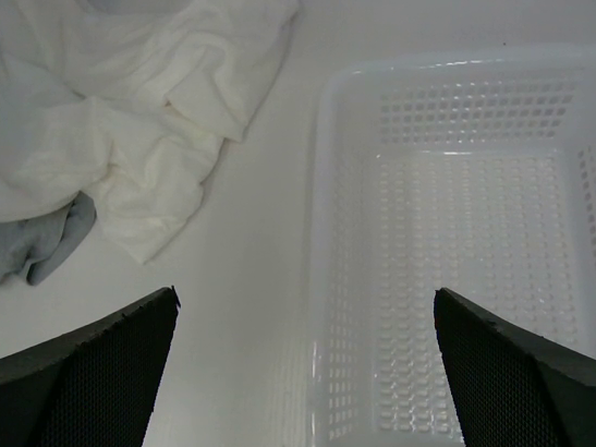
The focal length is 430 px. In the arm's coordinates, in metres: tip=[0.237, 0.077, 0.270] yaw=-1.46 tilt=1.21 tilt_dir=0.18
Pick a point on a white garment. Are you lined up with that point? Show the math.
White garment: pixel (175, 83)
Where the gripper would land if lowered vertically: (345, 343)
Gap right in the picture ≈ -0.176 m
Gap up in the picture ≈ 0.272 m
Picture right, in the arm's axes = (cos(yaw), sin(yaw)) = (cos(-1.46), sin(-1.46)) = (0.111, -0.994)
Picture up, in the arm's axes = (-sin(yaw), cos(yaw)) = (0.994, 0.111)
Move = gap right × picture right + gap up × picture up = -0.176 × (0.111, -0.994) + 0.272 × (0.994, 0.111) = (0.251, 0.205) m
Target = tip + move = (0.237, 0.077) + (0.251, 0.205) = (0.488, 0.282) m
Length of the move = √(0.251² + 0.205²) = 0.324 m
Lined up (within 0.02 m)? 0.324 ≥ 0.02, so no
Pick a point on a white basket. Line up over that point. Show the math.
White basket: pixel (493, 176)
Where the gripper would land if lowered vertically: (345, 343)
Gap right in the picture ≈ 0.144 m
Gap up in the picture ≈ 0.163 m
Picture right, in the arm's axes = (cos(yaw), sin(yaw)) = (cos(-1.46), sin(-1.46)) = (0.111, -0.994)
Picture up, in the arm's axes = (-sin(yaw), cos(yaw)) = (0.994, 0.111)
Move = gap right × picture right + gap up × picture up = 0.144 × (0.111, -0.994) + 0.163 × (0.994, 0.111) = (0.178, -0.125) m
Target = tip + move = (0.237, 0.077) + (0.178, -0.125) = (0.415, -0.048) m
Length of the move = √(0.178² + (-0.125)²) = 0.218 m
Lined up already (within 0.02 m)? 0.218 ≥ 0.02, so no
